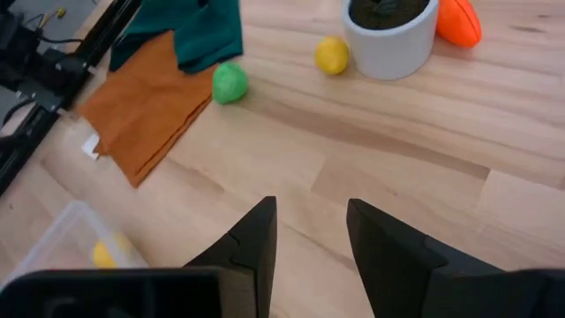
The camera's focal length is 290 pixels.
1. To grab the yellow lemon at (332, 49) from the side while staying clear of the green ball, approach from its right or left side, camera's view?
right
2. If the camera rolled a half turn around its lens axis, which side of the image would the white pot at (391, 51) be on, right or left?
left
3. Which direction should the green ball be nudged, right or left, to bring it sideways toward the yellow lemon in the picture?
right
